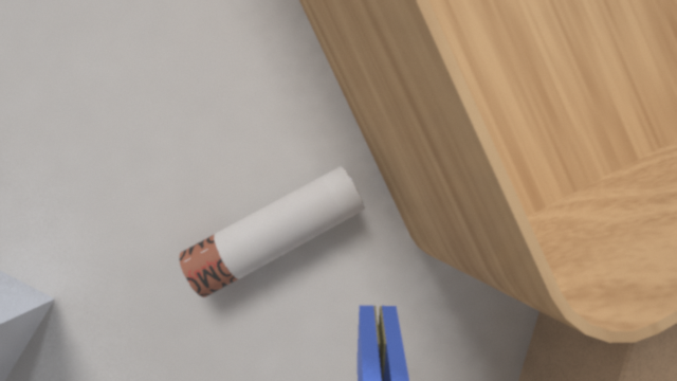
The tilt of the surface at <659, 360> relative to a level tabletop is 0 degrees.
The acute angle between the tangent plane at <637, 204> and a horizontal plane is 90 degrees.
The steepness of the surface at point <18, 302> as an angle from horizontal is 90 degrees.
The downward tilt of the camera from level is 84 degrees.
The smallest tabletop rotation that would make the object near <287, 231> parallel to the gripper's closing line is 29 degrees.
